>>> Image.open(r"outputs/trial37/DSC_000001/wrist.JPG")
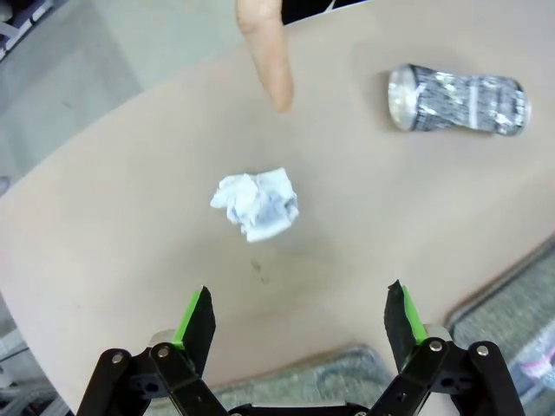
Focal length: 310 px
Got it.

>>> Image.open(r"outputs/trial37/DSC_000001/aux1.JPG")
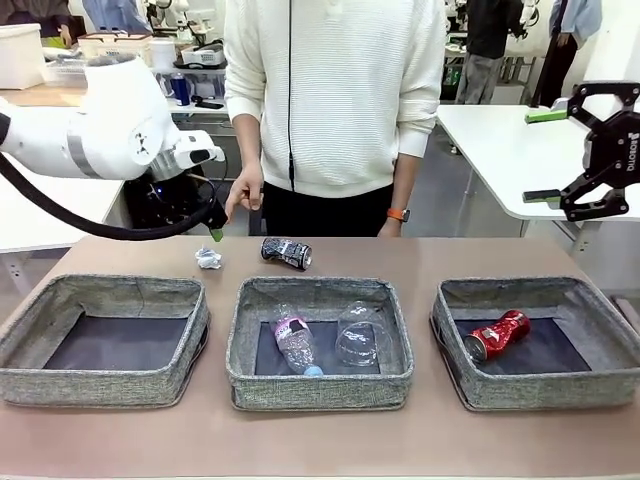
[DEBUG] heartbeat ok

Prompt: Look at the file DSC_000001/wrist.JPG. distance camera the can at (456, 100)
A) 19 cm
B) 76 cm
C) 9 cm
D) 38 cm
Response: A

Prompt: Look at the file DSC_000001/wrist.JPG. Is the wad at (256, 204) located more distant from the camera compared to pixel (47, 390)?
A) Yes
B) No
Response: B

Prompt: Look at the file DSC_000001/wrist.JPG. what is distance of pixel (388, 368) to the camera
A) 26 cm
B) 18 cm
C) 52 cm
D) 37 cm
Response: A

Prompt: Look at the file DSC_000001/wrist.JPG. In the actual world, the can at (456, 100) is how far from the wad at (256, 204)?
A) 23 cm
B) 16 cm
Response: B

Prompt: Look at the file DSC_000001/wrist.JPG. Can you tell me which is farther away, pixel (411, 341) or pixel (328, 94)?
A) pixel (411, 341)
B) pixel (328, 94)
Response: B

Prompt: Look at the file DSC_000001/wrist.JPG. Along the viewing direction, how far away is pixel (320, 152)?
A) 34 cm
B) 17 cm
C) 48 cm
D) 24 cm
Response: D

